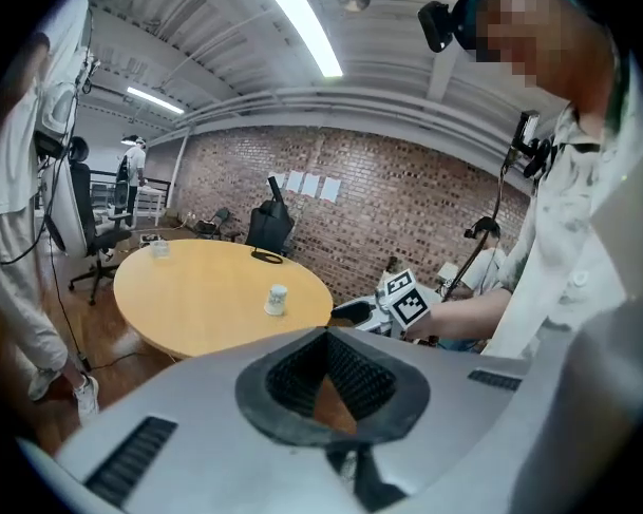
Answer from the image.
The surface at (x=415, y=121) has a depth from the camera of 130 centimetres.
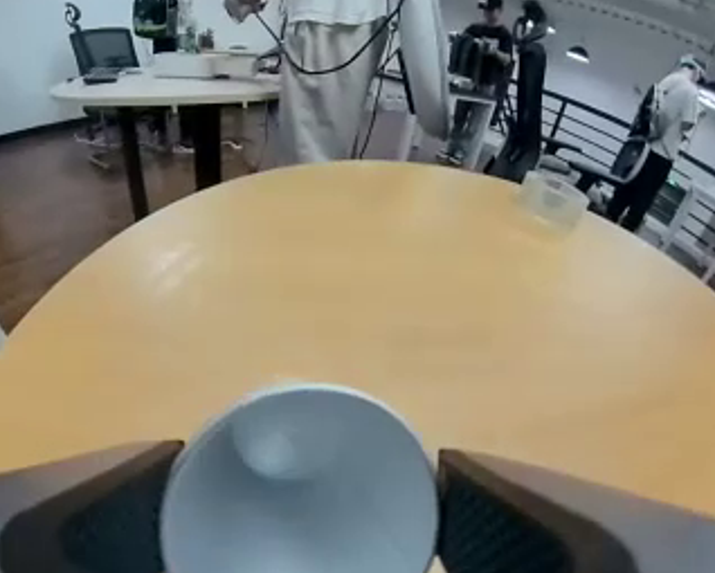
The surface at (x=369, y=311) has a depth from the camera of 25 centimetres.
